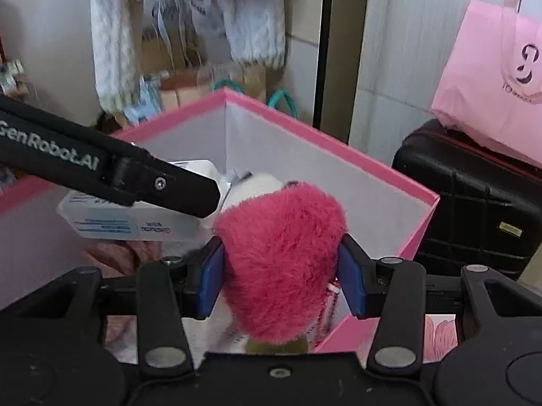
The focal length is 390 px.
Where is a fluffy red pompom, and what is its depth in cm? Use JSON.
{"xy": [279, 238], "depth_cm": 12.8}
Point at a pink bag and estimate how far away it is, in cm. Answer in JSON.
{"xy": [521, 85], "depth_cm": 61.0}
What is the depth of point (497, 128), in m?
0.64
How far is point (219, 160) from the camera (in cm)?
36.7
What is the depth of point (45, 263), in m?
0.25
